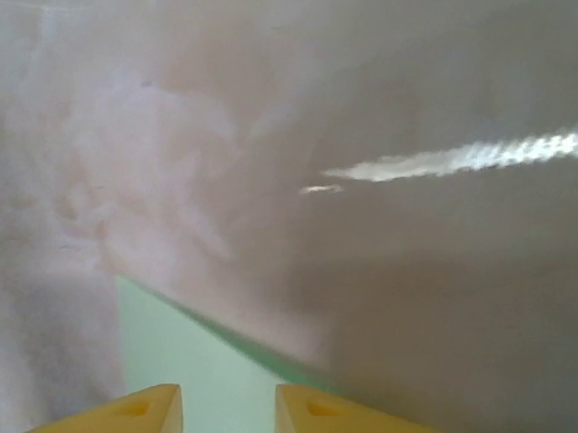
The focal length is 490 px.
Query: How far forward until the jaws are level with the pale mint-green paper sheet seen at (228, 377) (inches)? Round it.
Result: The gripper's remaining advance to be level with the pale mint-green paper sheet is 1 in.
